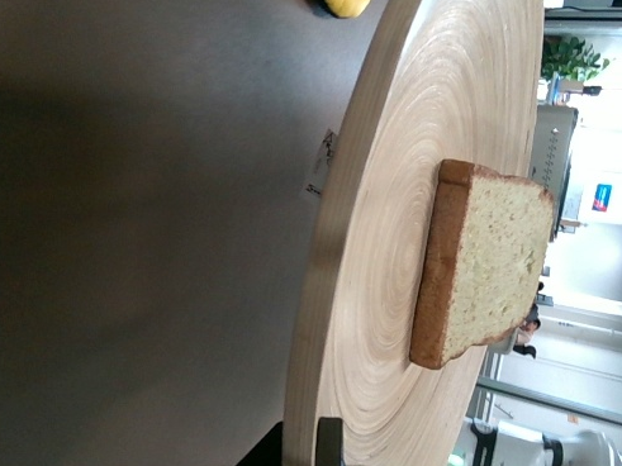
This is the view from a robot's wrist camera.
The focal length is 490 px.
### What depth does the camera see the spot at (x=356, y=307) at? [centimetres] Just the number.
19.0

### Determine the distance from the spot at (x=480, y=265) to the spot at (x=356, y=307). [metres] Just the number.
0.096

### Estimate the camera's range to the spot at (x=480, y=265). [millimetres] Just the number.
254

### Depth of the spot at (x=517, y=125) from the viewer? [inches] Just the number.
12.1

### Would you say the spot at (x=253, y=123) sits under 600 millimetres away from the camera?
Yes.

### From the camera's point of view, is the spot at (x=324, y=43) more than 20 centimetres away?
Yes.

